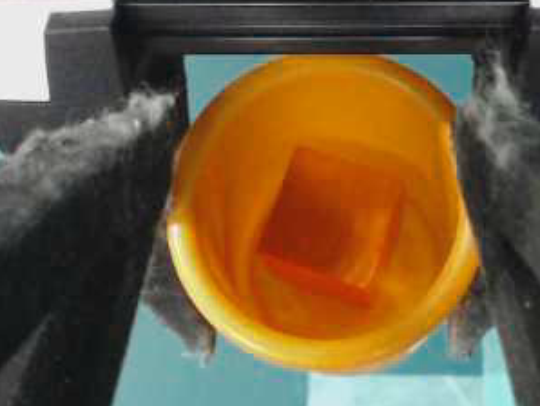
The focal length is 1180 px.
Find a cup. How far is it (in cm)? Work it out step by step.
Position in the image: (318, 211)
Edges: (323, 57), (323, 372)
Apparent size = 372 − 57 = 315 px
Actual size ≈ 4.3 cm
Distance = focal length × actual size ÷ apparent size = 1180 × 4.3 ÷ 315 = 16.1 cm
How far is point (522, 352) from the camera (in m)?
0.125
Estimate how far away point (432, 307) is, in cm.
15.5
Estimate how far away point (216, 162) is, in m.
0.164
